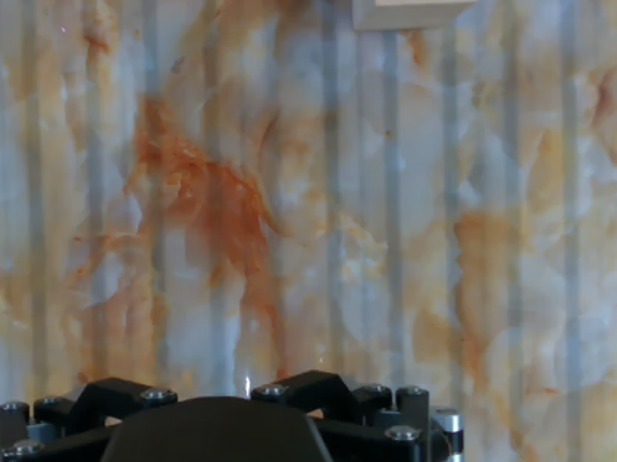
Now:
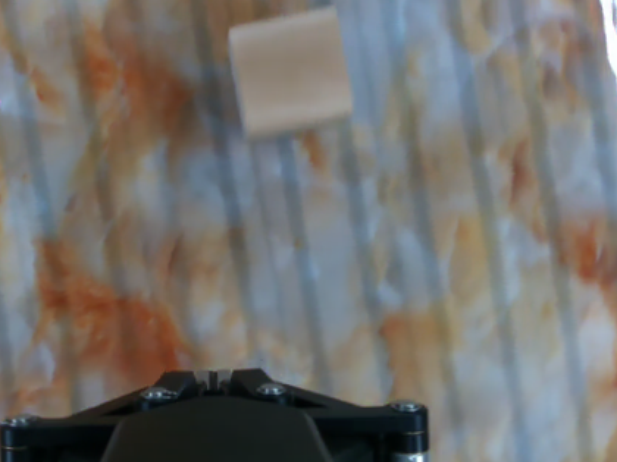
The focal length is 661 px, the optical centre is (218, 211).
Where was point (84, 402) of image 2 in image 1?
[165, 255]
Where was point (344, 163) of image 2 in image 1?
[444, 64]
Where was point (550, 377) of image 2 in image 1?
[605, 293]
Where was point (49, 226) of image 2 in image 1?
[153, 84]
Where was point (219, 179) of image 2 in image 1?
[323, 62]
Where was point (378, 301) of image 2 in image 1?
[457, 198]
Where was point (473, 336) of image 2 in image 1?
[541, 244]
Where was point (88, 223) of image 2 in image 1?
[192, 86]
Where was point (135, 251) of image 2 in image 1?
[233, 119]
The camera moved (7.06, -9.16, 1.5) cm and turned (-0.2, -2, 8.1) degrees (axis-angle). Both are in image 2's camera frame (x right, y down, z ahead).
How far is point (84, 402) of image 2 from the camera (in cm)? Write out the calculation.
Match in image 1: (165, 255)
Lens distortion: small
Without the rotation = (165, 255) rotated by (0.2, 2, -8.1) degrees = (195, 258)
Shift in y = 258 − 402 = -144 px
Pixels from centre = 258 − 211 = 47 px
Depth = (focal length × move down − pixels from centre × move ahead) / shift = (661 × (-9.16) − 47 × 1.5) / (-144) = (-6054.76 − 70.5) / (-144) = -6125.26 / (-144) = 42.5 cm
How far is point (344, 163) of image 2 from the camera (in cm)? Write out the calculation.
Match in image 1: (444, 64)
Lens distortion: small
Without the rotation = (444, 64) rotated by (0.2, 2, -8.1) degrees = (447, 27)
Shift in y = 27 − 163 = -136 px
Pixels from centre = 27 − 211 = -184 px
Depth = (focal length × move down − pixels from centre × move ahead) / shift = (661 × (-9.16) − (-184) × 1.5) / (-136) = (-6054.76 − (-276)) / (-136) = -5778.76 / (-136) = 42.5 cm
